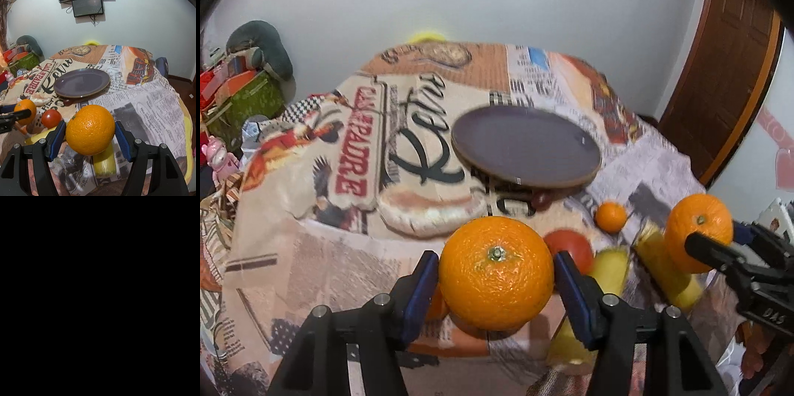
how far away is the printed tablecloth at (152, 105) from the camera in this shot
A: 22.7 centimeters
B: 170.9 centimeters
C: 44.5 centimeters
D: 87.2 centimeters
A
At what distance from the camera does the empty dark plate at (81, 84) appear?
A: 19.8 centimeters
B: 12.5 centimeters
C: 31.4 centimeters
C
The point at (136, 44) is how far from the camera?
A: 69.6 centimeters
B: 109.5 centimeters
B
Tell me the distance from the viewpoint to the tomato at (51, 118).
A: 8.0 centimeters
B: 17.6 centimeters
B
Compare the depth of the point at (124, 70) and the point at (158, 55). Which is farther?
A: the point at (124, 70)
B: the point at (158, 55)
B
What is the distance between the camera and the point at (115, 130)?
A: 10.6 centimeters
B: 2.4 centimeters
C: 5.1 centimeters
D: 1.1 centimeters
A
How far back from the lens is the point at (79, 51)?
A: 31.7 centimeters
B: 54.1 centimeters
B
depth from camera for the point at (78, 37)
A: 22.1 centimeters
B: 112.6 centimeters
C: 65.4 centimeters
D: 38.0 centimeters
B
